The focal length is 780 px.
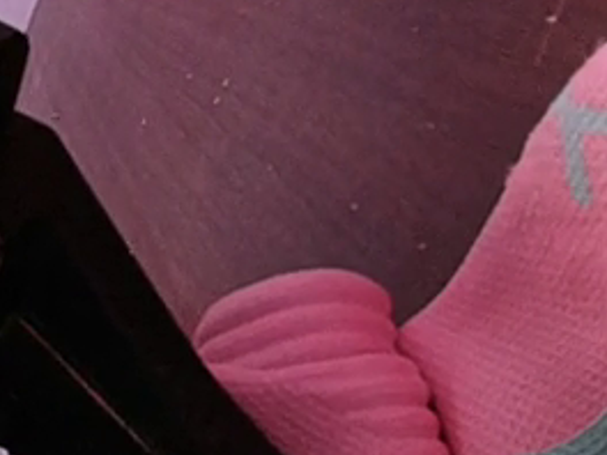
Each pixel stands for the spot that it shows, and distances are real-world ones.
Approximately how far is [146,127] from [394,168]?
0.125m

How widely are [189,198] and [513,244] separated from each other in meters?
0.115

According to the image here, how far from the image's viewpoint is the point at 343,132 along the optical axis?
150mm

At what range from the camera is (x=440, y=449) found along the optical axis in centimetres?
9.5

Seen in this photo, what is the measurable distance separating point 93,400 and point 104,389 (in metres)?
0.012

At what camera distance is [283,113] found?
0.170m

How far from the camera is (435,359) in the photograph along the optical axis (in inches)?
4.12

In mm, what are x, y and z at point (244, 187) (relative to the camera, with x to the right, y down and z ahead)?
(-13, -9, 177)

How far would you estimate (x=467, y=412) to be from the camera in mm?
98

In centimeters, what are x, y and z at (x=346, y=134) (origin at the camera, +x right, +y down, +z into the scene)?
(0.8, -1.8, 14.9)

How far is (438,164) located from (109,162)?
0.530ft

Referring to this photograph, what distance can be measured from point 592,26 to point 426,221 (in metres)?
0.041

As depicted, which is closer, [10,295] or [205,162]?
[10,295]

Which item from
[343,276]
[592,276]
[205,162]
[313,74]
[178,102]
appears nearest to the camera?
[592,276]

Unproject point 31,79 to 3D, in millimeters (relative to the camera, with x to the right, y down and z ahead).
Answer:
(-153, -86, 419)

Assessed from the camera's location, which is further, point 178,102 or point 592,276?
point 178,102

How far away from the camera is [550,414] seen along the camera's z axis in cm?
8.9

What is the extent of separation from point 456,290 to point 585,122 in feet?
0.098

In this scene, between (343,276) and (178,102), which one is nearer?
(343,276)

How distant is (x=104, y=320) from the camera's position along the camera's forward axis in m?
0.092

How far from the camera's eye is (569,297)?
0.092m

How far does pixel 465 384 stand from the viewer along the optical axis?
0.100m

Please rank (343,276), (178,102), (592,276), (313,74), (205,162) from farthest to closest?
1. (178,102)
2. (205,162)
3. (313,74)
4. (343,276)
5. (592,276)
